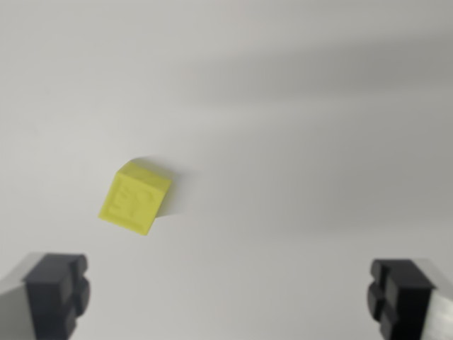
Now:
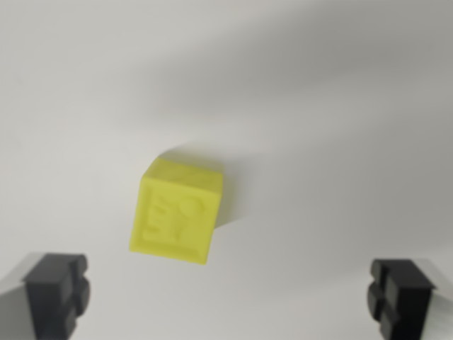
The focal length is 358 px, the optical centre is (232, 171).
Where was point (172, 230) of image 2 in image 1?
[129, 209]
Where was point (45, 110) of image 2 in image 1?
[60, 115]
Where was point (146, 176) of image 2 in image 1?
[119, 172]
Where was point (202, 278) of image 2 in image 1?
[143, 250]
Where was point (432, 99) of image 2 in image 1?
[313, 159]
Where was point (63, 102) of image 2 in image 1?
[73, 112]
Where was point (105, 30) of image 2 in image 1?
[112, 73]
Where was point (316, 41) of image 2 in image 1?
[246, 108]
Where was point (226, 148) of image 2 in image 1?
[177, 164]
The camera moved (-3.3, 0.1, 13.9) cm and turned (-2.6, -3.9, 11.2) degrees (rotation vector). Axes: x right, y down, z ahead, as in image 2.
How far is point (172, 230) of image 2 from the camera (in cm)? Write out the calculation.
Same point in image 1: (129, 209)
Lens distortion: small
Corrected for the turn = (129, 209) rotated by (2.6, 3.9, -11.2) degrees = (163, 209)
Parallax in y = 209 - 230 = -21 px
Pixels from centre = 209 - 171 = 38 px
Depth = (focal length * move down - pixels from centre * move ahead) / parallax = (358 * 0.1 - 38 * 13.9) / (-21) = (35.8 - 528.2) / (-21) = -492.4 / (-21) = 23.4 cm
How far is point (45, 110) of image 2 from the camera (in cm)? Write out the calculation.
Same point in image 1: (60, 115)
Lens distortion: small
Corrected for the turn = (60, 115) rotated by (2.6, 3.9, -11.2) degrees = (79, 132)
Parallax in x = 79 - 45 = 34 px
Pixels from centre = 79 - 232 = -153 px
Depth = (focal length * move right - pixels from centre * move ahead) / parallax = (358 * (-3.3) - (-153) * 13.9) / 34 = (-1181.4 - (-2126.7)) / 34 = 945.3 / 34 = 27.8 cm
